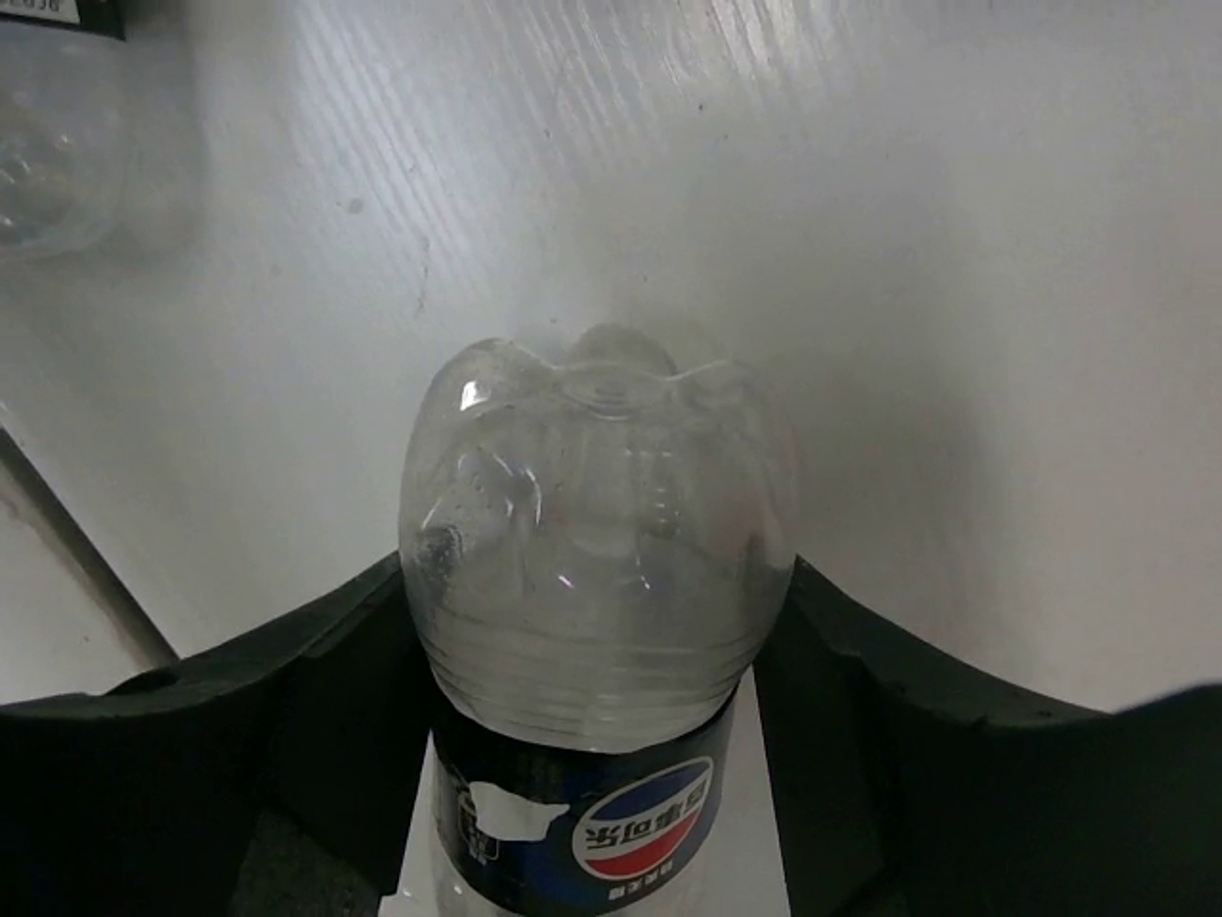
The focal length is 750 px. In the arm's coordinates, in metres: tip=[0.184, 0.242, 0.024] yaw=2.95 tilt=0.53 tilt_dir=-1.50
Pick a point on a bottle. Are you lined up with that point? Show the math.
Bottle: at (596, 553)
Where the gripper would land: (598, 549)
Gap right in the picture ≈ 0.007 m
Gap up in the picture ≈ 0.018 m
Picture right, in the arm's axes = (cos(yaw), sin(yaw)) = (cos(2.95), sin(2.95)) = (-0.982, 0.190)
Picture up, in the arm's axes = (-sin(yaw), cos(yaw)) = (-0.190, -0.982)
Move = gap right × picture right + gap up × picture up = 0.007 × (-0.982, 0.190) + 0.018 × (-0.190, -0.982) = (-0.010, -0.016) m
Goal = tip + move = (0.184, 0.242) + (-0.010, -0.016) = (0.174, 0.226) m
Distance to move = √((-0.010)² + (-0.016)²) = 0.019 m
Lined up (within 0.02 m)? 0.019 < 0.02, so yes
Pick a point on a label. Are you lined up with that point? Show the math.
Label: at (548, 830)
Where the gripper would land: (598, 549)
Gap right in the picture ≈ 0.000 m
Gap up in the picture ≈ -0.027 m
Picture right, in the arm's axes = (cos(yaw), sin(yaw)) = (cos(2.95), sin(2.95)) = (-0.982, 0.190)
Picture up, in the arm's axes = (-sin(yaw), cos(yaw)) = (-0.190, -0.982)
Move = gap right × picture right + gap up × picture up = 0.000 × (-0.982, 0.190) + (-0.027) × (-0.190, -0.982) = (0.005, 0.027) m
Goal = tip + move = (0.184, 0.242) + (0.005, 0.027) = (0.189, 0.269) m
Distance to move = √(0.005² + 0.027²) = 0.027 m
Lined up (within 0.02 m)? 0.027 ≥ 0.02, so no
